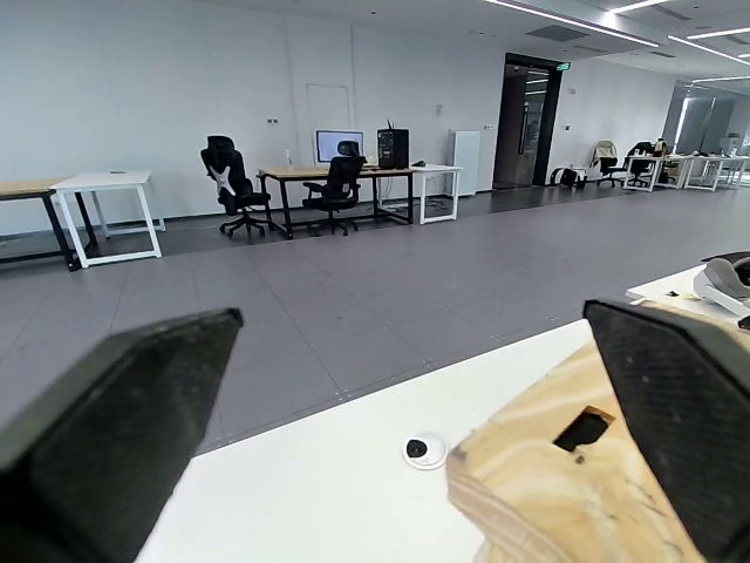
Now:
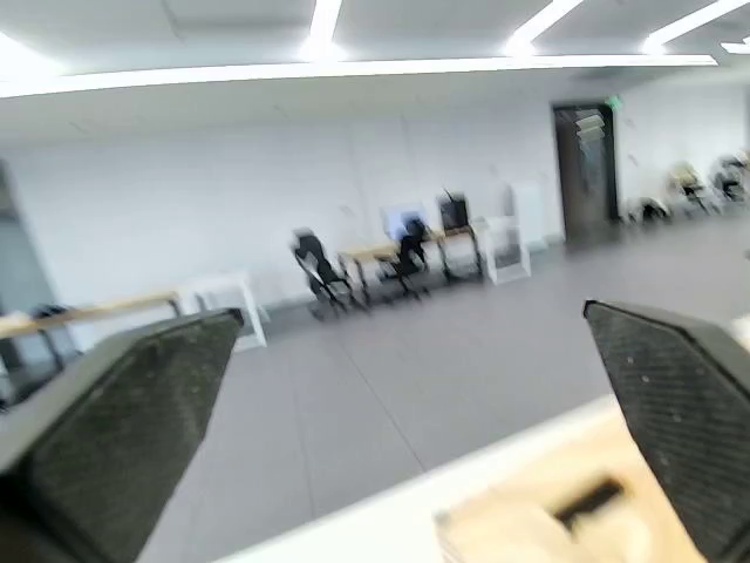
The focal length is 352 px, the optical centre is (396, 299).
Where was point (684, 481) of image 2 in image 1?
on the gripper
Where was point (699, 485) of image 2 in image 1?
on the gripper
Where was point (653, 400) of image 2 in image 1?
on the gripper
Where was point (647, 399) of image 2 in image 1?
on the gripper
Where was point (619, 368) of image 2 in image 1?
on the gripper
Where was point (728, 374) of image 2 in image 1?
on the gripper
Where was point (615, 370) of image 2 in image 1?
on the gripper
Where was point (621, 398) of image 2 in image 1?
on the gripper
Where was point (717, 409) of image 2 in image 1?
on the gripper
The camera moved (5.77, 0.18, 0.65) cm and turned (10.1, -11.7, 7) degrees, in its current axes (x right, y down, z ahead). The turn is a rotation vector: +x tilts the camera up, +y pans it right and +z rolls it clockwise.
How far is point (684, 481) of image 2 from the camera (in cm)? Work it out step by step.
Same point in image 1: it moves with the camera, so can't triangulate
Depth by eye: about 6.3 cm
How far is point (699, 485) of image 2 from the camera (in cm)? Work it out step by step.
Same point in image 1: it moves with the camera, so can't triangulate
Depth by eye: about 5.9 cm
